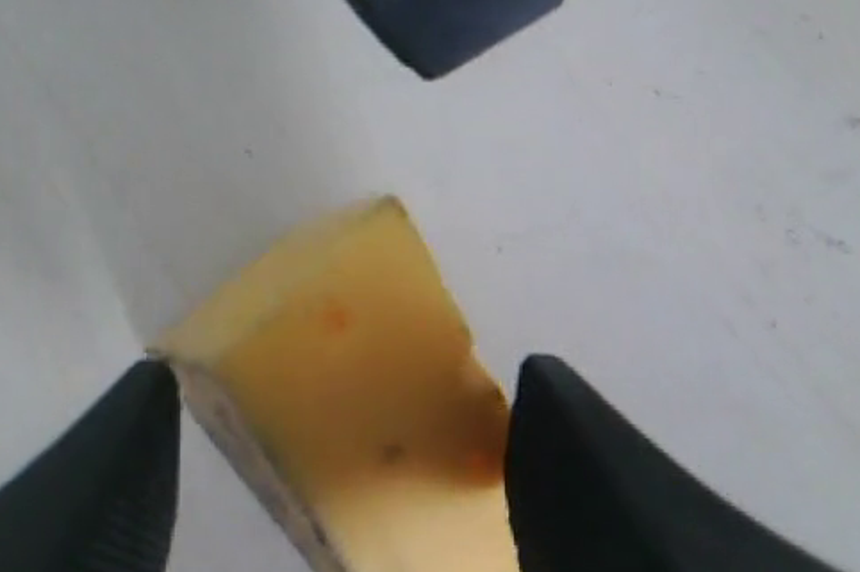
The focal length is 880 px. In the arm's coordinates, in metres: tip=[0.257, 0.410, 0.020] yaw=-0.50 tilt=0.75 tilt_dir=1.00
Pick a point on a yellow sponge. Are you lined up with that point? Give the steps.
Yellow sponge: pixel (347, 334)
Going straight down, the gripper lands at: (348, 419)
Error right in the picture ≈ -0.002 m
Error up in the picture ≈ 0.009 m
Picture right, in the arm's axes = (cos(yaw), sin(yaw)) = (cos(-0.50), sin(-0.50)) = (0.878, -0.479)
Picture up, in the arm's axes = (-sin(yaw), cos(yaw)) = (0.479, 0.878)
Move = error right × picture right + error up × picture up = -0.002 × (0.878, -0.479) + 0.009 × (0.479, 0.878) = (0.003, 0.009) m
Target = tip + move = (0.257, 0.410) + (0.003, 0.009) = (0.260, 0.419) m
Length of the move = √(0.003² + 0.009²) = 0.009 m
Lined up (within 0.02 m)? 0.009 < 0.02, so yes
